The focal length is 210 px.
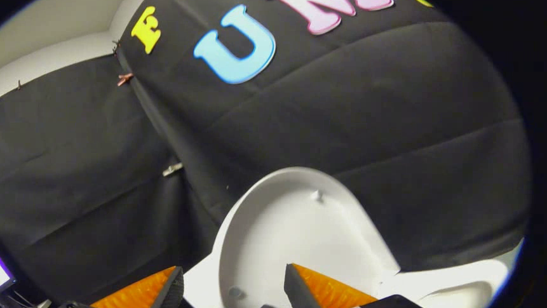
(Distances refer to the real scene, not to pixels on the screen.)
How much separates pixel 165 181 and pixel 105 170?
0.31 m

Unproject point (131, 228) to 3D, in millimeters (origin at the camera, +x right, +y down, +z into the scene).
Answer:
(-604, 352, 690)

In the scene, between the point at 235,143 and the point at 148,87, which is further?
the point at 148,87

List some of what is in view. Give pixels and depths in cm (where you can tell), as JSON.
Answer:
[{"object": "black cloth wall", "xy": [362, 115], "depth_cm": 58.5}, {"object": "white toilet lid", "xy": [296, 229]}]

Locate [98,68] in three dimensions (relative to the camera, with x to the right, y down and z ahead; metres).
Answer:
(-1.125, -0.768, 0.946)

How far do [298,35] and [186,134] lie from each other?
2.495 feet

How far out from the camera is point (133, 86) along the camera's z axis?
105.3 centimetres

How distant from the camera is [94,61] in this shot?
94.0cm

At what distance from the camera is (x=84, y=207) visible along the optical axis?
0.58m

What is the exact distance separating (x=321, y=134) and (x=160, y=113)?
0.85 meters

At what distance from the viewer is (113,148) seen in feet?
2.62

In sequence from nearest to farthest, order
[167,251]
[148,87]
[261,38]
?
[261,38]
[167,251]
[148,87]

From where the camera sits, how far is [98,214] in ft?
2.00

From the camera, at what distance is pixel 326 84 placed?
2.000 ft

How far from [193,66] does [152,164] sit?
58.7 centimetres

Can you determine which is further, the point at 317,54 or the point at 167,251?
the point at 167,251

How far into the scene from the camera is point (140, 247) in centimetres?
67.3

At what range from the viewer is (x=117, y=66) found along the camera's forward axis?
1.05m
